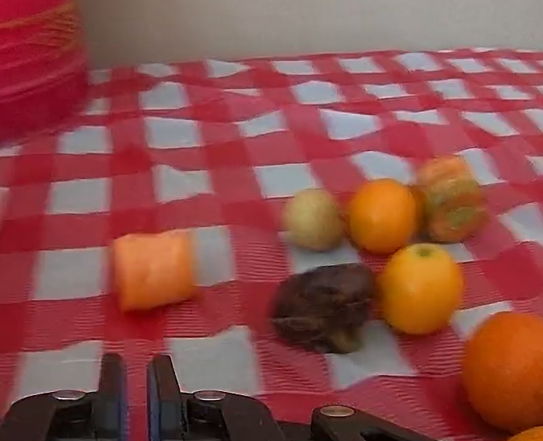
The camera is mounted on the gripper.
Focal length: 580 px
true distance the spot at pixel <196, 367> to the spot at pixel <212, 253>: 0.065 meters
true distance the spot at pixel <457, 211> to the spot at pixel <289, 327>: 0.100 meters
true distance the spot at pixel <371, 152> to the spot at pixel <446, 152>: 0.047 meters
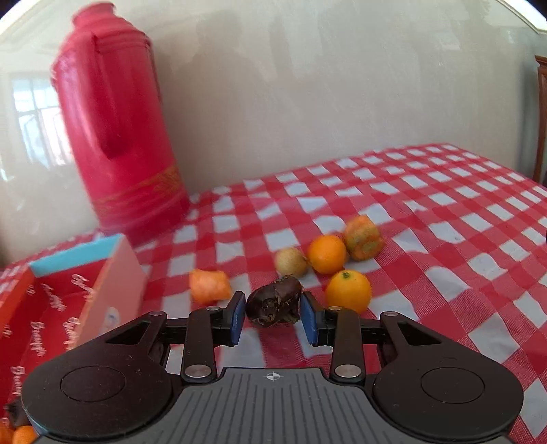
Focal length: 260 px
true distance the spot at pixel <104, 53> to the spot at pixel <284, 319>: 0.317 meters
true distance the spot at pixel <242, 372> to the spot at pixel <438, 195>: 0.327 meters
true distance the spot at pixel <211, 102> to the spot at pixel <295, 142>: 0.165 meters
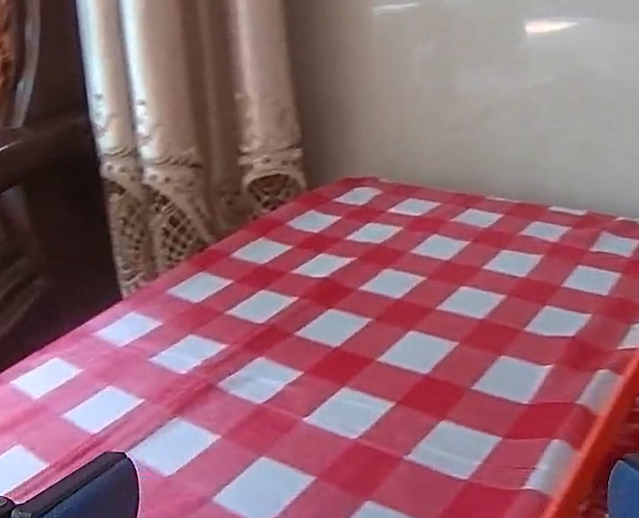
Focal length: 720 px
true distance the spot at pixel <31, 464> to the spot at pixel <105, 113>: 0.405 meters
true distance the spot at pixel <345, 337> to the spot at pixel <65, 275>: 0.463 meters
true distance the spot at pixel <63, 0> to the spot at pixel <271, 317>: 0.482 meters
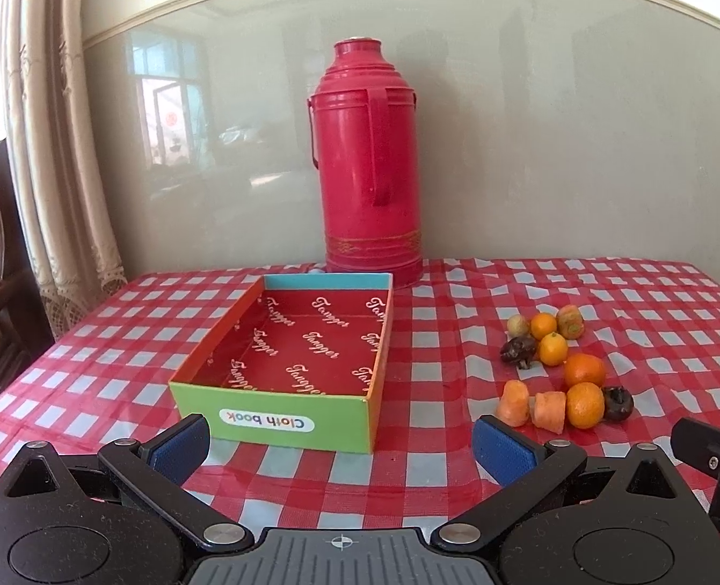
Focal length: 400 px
true distance the spot at pixel <594, 183> to the spot at pixel <656, 255>: 0.209 meters
true distance the spot at pixel <423, 123> to the spot at pixel <339, 82>: 0.192 meters
true distance the spot at pixel <332, 103> to the spot at pixel <629, 391>: 0.463 meters
